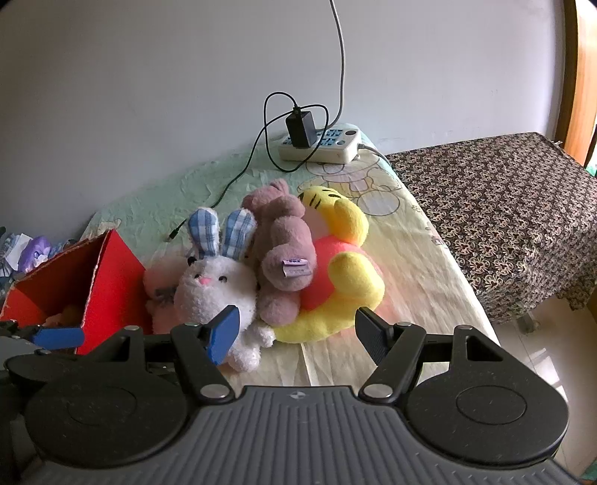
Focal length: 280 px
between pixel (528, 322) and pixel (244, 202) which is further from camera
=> pixel (528, 322)
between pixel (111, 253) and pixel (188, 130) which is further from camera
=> pixel (188, 130)
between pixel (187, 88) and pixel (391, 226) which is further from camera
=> pixel (187, 88)
